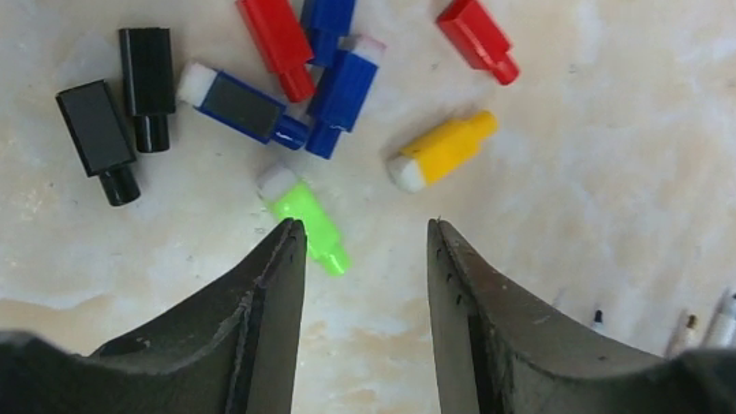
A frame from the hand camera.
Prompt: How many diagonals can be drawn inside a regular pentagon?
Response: A regular pentagon has five diagonals.

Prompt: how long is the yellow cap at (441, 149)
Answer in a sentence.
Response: That's around 4.3 centimetres.

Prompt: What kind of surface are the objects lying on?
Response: They are lying on a pale, cream-coloured surface with a mottled, stone-like pattern.

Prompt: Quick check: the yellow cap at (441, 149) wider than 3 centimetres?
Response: No.

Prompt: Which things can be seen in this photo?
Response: There are black, blue, red, yellow and green cap-like pieces, some thin pen-like tips at the lower right, and two black gripper fingers.

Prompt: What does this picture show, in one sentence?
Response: A two-fingered black gripper is held above a scattering of small, colourful, cap-like plastic pieces.

